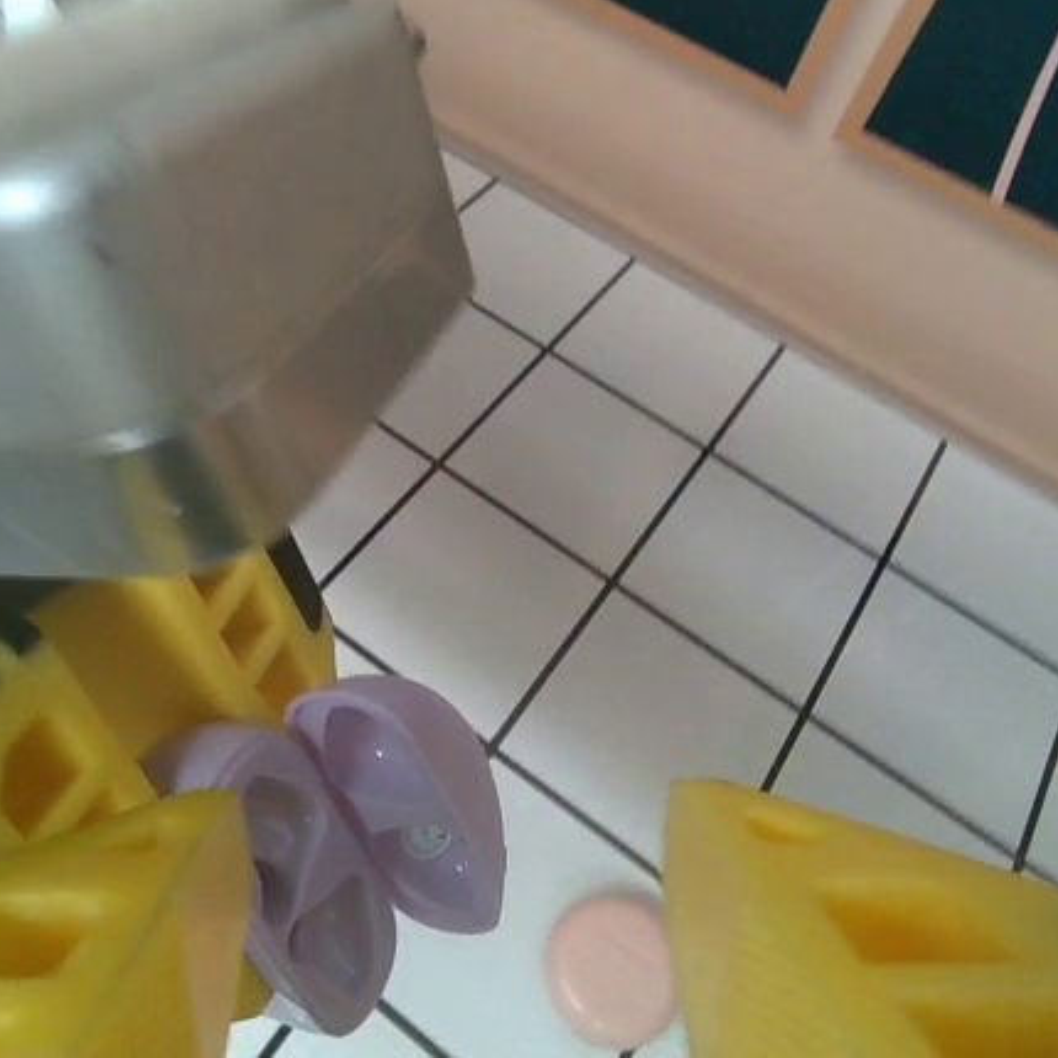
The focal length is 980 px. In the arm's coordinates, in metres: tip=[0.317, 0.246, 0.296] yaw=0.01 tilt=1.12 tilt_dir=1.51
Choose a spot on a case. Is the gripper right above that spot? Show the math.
Case: at (348, 850)
Where the gripper would land: (397, 954)
Gap right in the image ≈ -0.008 m
Gap up in the image ≈ 0.011 m
Image right, in the arm's axes = (cos(yaw), sin(yaw)) = (cos(0.01), sin(0.01)) = (1.000, 0.010)
Image up, in the arm's axes = (-sin(yaw), cos(yaw)) = (-0.010, 1.000)
Move = gap right × image right + gap up × image up = -0.008 × (1.000, 0.010) + 0.011 × (-0.010, 1.000) = (-0.008, 0.011) m
New position = tip + move = (0.317, 0.246) + (-0.008, 0.011) = (0.309, 0.257) m
Length of the move = √((-0.008)² + 0.011²) = 0.014 m
Lined up (within 0.02 m)? 0.014 < 0.02, so yes
